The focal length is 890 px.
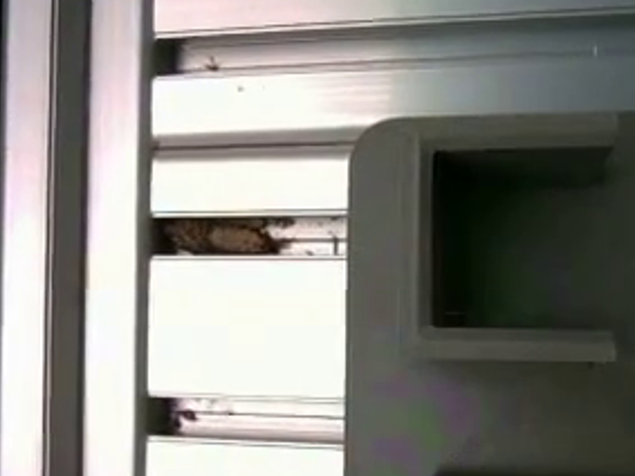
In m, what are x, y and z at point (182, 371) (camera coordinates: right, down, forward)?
(-0.030, 0.029, 0.193)

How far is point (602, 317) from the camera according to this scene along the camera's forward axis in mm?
170

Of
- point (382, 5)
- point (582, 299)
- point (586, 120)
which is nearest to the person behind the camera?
point (586, 120)

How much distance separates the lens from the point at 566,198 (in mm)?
173

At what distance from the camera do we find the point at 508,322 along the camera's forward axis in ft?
0.57

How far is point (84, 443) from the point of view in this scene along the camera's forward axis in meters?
0.20

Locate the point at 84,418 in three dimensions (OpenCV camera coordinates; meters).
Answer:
(-0.053, 0.041, 0.197)

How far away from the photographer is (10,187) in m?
0.20

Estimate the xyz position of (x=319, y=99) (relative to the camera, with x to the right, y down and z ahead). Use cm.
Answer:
(0.0, -2.9, 19.2)

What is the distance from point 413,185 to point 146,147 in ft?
0.26

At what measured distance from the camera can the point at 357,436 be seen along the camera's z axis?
177 millimetres

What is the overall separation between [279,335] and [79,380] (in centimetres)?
4.9

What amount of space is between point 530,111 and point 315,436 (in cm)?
8.0

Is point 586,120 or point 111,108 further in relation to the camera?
point 111,108

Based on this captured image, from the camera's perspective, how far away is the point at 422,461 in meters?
0.17

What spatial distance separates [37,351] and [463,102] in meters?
0.11

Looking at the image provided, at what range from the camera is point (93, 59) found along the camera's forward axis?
204 mm

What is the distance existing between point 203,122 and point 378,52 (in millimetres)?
41

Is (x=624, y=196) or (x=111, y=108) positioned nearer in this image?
(x=624, y=196)

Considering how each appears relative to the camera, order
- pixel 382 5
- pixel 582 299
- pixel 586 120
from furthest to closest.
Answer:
1. pixel 382 5
2. pixel 582 299
3. pixel 586 120

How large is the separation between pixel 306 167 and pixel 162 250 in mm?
37

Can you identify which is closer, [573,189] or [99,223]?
[573,189]

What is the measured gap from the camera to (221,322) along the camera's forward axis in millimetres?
192
